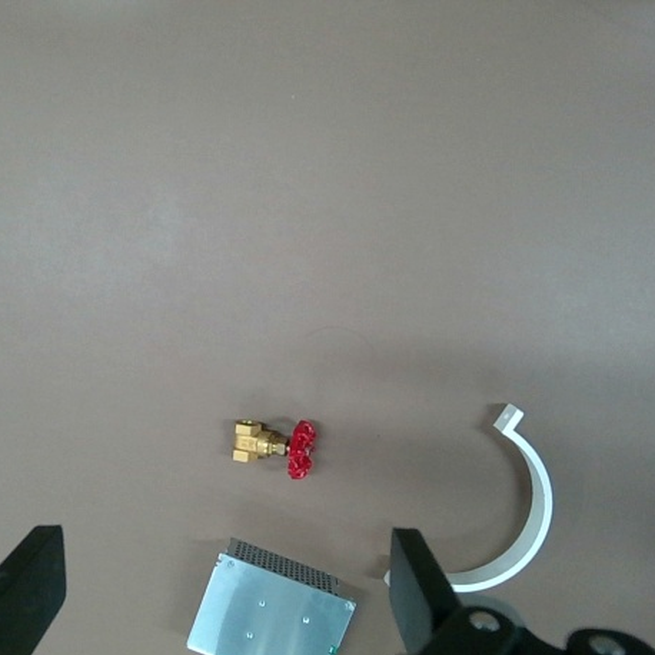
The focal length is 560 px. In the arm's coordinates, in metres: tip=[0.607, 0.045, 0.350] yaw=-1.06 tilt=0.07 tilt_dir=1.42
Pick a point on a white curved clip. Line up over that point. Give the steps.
White curved clip: pixel (541, 516)
Going straight down, the gripper lands at: (273, 398)
Error right in the image ≈ 0.237 m
Error up in the image ≈ -0.107 m
Image right, in the arm's axes = (cos(yaw), sin(yaw)) = (cos(-1.06), sin(-1.06)) = (0.489, -0.872)
Image up, in the arm's axes = (-sin(yaw), cos(yaw)) = (0.872, 0.489)
Move = error right × image right + error up × image up = 0.237 × (0.489, -0.872) + (-0.107) × (0.872, 0.489) = (0.023, -0.259) m
Goal = tip + move = (0.607, 0.045) + (0.023, -0.259) = (0.630, -0.214) m
Distance to move = √(0.023² + (-0.259)²) = 0.260 m
Lined up already (within 0.02 m)? 0.260 ≥ 0.02, so no
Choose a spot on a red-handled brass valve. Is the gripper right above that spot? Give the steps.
Red-handled brass valve: pixel (275, 445)
Going straight down, the gripper lands at: (273, 398)
Error right in the image ≈ 0.001 m
Error up in the image ≈ -0.039 m
Image right, in the arm's axes = (cos(yaw), sin(yaw)) = (cos(-1.06), sin(-1.06)) = (0.489, -0.872)
Image up, in the arm's axes = (-sin(yaw), cos(yaw)) = (0.872, 0.489)
Move = error right × image right + error up × image up = 0.001 × (0.489, -0.872) + (-0.039) × (0.872, 0.489) = (-0.034, -0.020) m
Goal = tip + move = (0.607, 0.045) + (-0.034, -0.020) = (0.573, 0.025) m
Distance to move = √((-0.034)² + (-0.020)²) = 0.039 m
Lined up (within 0.02 m)? 0.039 ≥ 0.02, so no
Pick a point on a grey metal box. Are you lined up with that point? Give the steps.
Grey metal box: pixel (272, 622)
Going straight down, the gripper lands at: (273, 398)
Error right in the image ≈ -0.004 m
Error up in the image ≈ -0.199 m
Image right, in the arm's axes = (cos(yaw), sin(yaw)) = (cos(-1.06), sin(-1.06)) = (0.489, -0.872)
Image up, in the arm's axes = (-sin(yaw), cos(yaw)) = (0.872, 0.489)
Move = error right × image right + error up × image up = -0.004 × (0.489, -0.872) + (-0.199) × (0.872, 0.489) = (-0.175, -0.094) m
Goal = tip + move = (0.607, 0.045) + (-0.175, -0.094) = (0.432, -0.049) m
Distance to move = √((-0.175)² + (-0.094)²) = 0.199 m
Lined up (within 0.02 m)? 0.199 ≥ 0.02, so no
